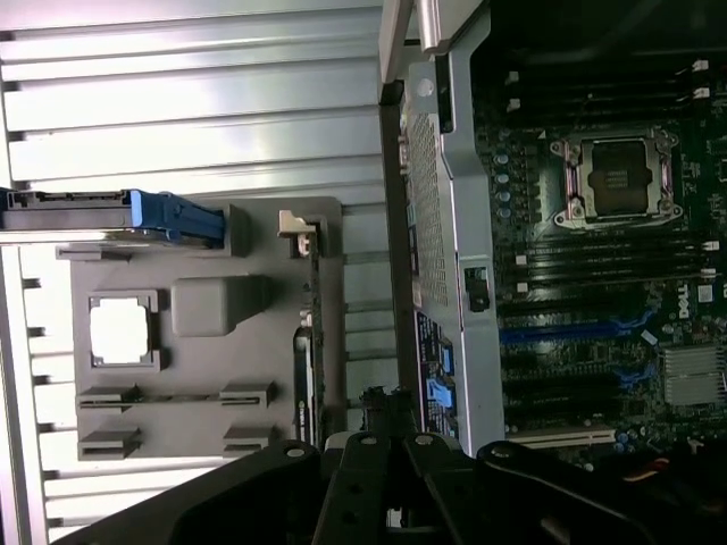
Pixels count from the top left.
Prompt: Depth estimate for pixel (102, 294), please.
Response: Somewhere near 342mm.

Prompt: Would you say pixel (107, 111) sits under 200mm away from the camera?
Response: No

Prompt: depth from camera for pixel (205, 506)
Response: 81mm or so.

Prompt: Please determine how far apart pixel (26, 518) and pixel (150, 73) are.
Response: Looks like 379mm.

